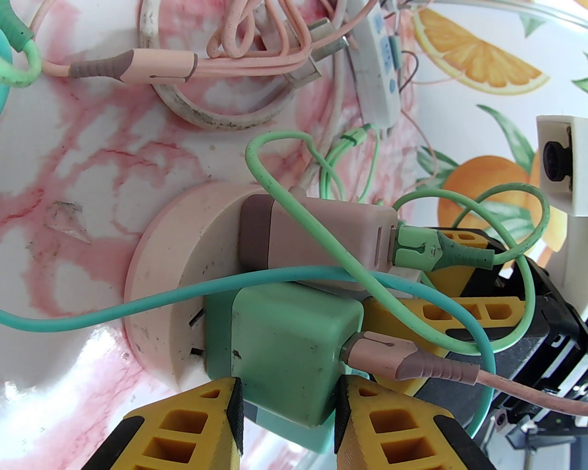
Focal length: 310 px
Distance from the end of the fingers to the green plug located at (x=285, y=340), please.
around 2.2 centimetres

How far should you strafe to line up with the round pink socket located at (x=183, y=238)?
left: 2.6 centimetres

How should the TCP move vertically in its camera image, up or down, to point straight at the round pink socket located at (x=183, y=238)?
up

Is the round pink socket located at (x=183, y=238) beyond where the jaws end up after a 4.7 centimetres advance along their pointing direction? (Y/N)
N

